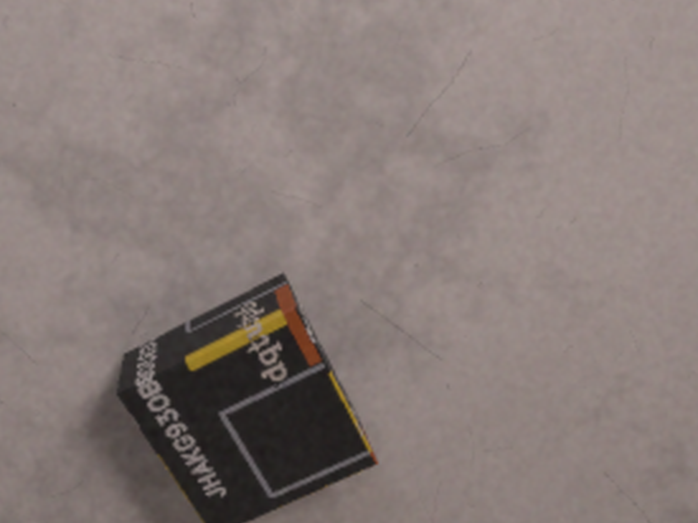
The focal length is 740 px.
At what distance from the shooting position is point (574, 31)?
0.805 feet

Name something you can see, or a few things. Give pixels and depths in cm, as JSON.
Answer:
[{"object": "box", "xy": [244, 407], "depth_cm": 22.7}]

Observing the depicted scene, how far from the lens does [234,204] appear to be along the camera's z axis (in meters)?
0.239

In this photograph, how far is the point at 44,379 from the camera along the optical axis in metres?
0.243

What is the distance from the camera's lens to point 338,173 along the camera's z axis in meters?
0.243

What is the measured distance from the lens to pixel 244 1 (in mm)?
222

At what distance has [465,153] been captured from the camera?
0.250 meters
